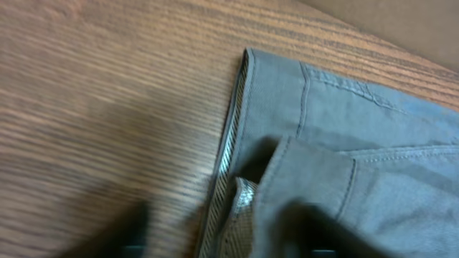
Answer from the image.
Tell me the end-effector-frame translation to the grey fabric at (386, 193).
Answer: Right by 9.8 centimetres / down by 2.7 centimetres / forward by 4.1 centimetres.
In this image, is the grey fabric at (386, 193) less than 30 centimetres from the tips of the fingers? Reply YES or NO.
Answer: YES.
